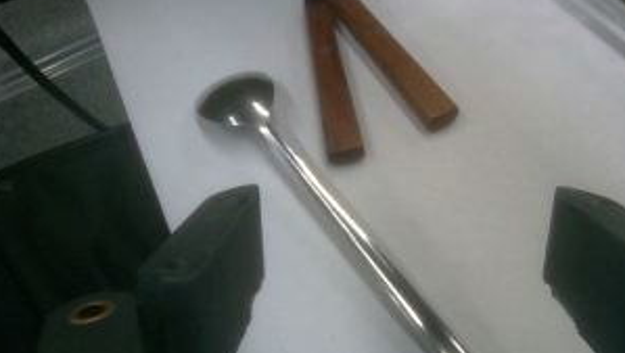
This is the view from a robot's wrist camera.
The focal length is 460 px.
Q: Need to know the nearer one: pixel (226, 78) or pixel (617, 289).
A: pixel (617, 289)
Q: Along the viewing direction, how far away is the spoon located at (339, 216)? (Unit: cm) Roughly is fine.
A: 19
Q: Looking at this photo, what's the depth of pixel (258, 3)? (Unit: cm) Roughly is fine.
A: 26
